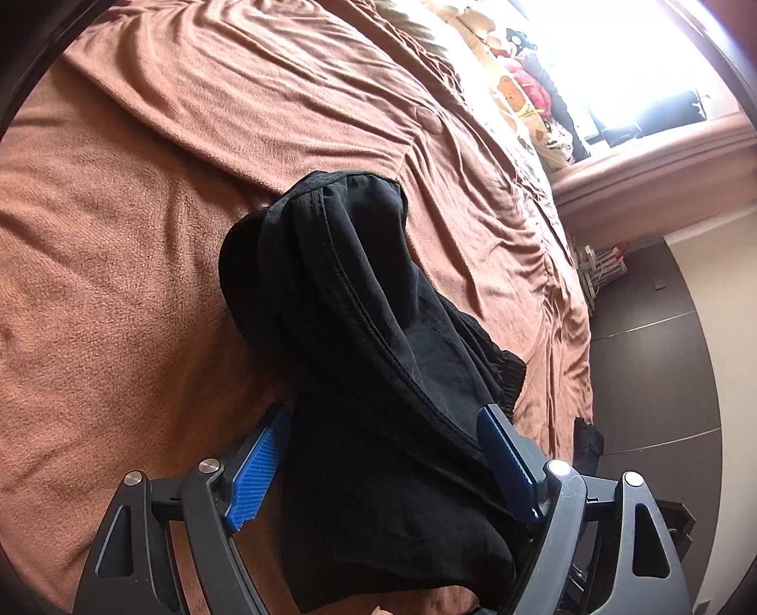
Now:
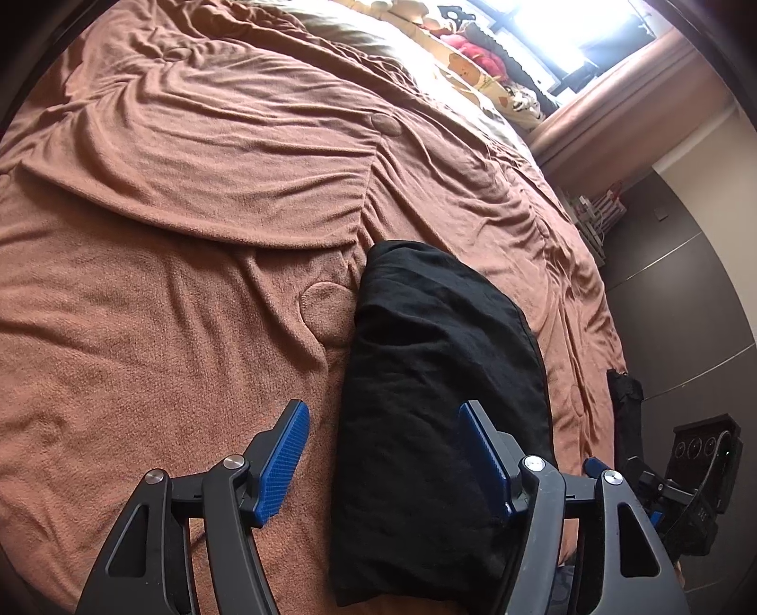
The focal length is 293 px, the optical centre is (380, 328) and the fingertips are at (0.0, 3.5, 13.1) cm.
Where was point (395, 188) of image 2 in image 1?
[424, 182]
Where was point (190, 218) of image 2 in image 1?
[213, 146]
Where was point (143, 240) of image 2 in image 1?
[155, 153]
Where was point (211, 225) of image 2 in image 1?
[233, 159]
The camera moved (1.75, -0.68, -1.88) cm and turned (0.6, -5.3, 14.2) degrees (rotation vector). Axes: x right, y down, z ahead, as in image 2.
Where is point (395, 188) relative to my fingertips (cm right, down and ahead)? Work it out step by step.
Same point in image 1: (424, 182)
Lens distortion: noticeable, but triangulation still works here
Corrected for the turn = (424, 182) rotated by (-0.6, 5.3, -14.2) degrees = (414, 174)
Parallax in x = 414 − 395 = 19 px
Pixels from centre = 414 − 380 = 34 px
Depth = (focal length × move right − pixels from centre × move ahead) ÷ parallax = (293 × 1.75 − 34 × (-1.88)) ÷ 19 = (512.75 − (-63.92)) ÷ 19 = 576.67 ÷ 19 = 30.4 cm
Right of the camera ≈ 1.7 cm
Down from the camera ≈ -16.0 cm
From the fingertips = (right, down, depth) − fingertips = (1.7, -16.0, 30.4) − (0.0, 3.5, 13.1) = (1.7, -19.5, 17.3) cm
Between the fingers? no
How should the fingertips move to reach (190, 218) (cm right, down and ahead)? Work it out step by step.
Same point in image 1: (213, 146)
Lens distortion: too large to triangulate
Depth ≈ 15.8 cm
Right of the camera ≈ -12.9 cm
Down from the camera ≈ -7.5 cm
From the fingertips = (right, down, depth) − fingertips = (-12.9, -7.5, 15.8) − (0.0, 3.5, 13.1) = (-12.9, -11.0, 2.7) cm
Between the fingers? no
